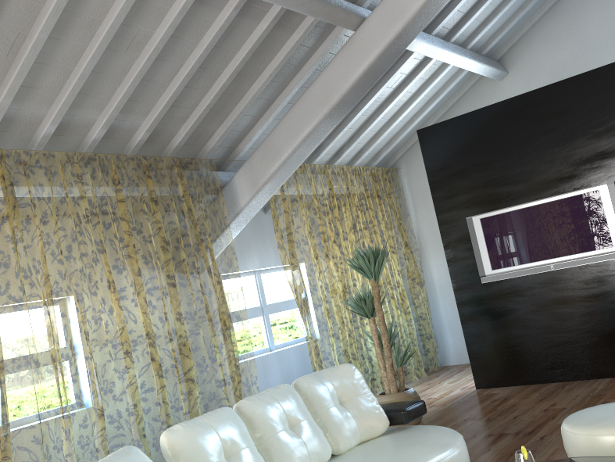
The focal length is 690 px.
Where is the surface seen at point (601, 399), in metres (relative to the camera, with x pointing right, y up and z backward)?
(2.22, -1.27, -5.34)

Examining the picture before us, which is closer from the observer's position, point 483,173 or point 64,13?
point 64,13

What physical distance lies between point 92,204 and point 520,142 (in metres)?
6.28

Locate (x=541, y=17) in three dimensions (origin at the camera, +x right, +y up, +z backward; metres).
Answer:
(2.61, 2.39, -7.85)

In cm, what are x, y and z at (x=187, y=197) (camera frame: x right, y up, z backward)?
(-276, 77, -1579)

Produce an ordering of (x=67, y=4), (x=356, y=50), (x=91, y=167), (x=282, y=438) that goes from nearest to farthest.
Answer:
(x=282, y=438) → (x=67, y=4) → (x=356, y=50) → (x=91, y=167)

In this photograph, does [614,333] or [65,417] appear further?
[65,417]

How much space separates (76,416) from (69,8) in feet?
20.5

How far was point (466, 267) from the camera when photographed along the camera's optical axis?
6.76m

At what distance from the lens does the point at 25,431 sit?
8.61m

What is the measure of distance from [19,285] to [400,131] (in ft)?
17.4

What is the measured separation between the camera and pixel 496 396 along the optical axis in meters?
6.23

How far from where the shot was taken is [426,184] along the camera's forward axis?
28.8 ft

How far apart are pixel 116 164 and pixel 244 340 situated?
3.33 meters

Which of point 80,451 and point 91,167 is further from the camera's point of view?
point 91,167

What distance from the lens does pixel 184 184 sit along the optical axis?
15.8 meters

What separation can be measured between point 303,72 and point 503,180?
6.95ft

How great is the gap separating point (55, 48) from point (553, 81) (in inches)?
222

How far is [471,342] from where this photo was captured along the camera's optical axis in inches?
267

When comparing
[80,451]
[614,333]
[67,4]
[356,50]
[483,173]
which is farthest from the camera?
[80,451]

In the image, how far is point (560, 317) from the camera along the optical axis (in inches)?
247

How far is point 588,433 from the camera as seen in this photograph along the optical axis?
330 cm

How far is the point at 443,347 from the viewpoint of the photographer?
877 cm
